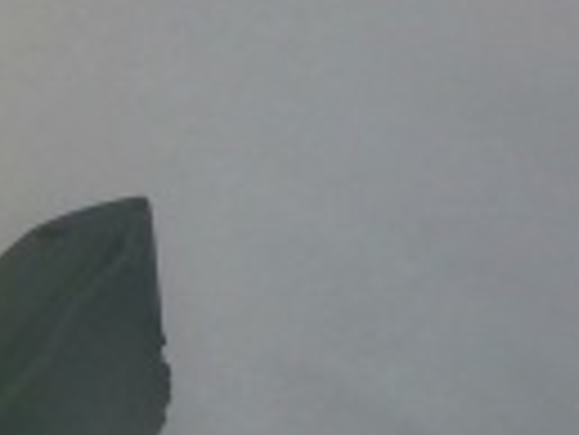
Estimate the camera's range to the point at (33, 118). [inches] 7 in.
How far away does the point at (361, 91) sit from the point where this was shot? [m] 0.17 m.
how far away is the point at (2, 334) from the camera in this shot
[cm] 8 cm.
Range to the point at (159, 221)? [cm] 16 cm.
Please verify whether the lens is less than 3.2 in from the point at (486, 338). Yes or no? No.
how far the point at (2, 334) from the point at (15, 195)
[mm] 95 mm.
